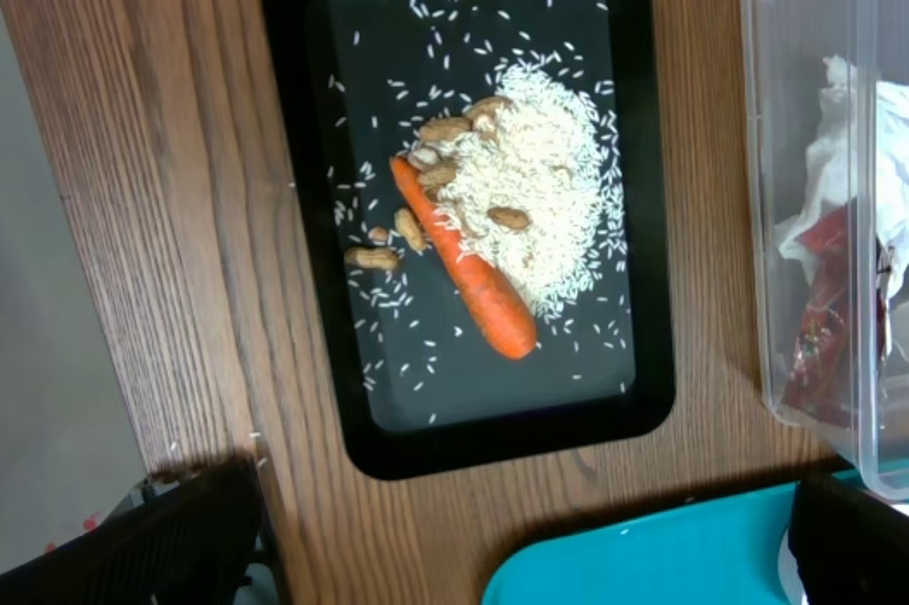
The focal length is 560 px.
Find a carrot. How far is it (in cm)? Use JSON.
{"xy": [500, 313], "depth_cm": 31.2}
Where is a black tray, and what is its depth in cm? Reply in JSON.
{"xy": [496, 408], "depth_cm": 34.6}
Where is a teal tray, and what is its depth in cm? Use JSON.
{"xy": [692, 554], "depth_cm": 39.0}
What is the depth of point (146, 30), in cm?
27.6
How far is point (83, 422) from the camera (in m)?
0.303
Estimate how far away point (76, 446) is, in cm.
30.4
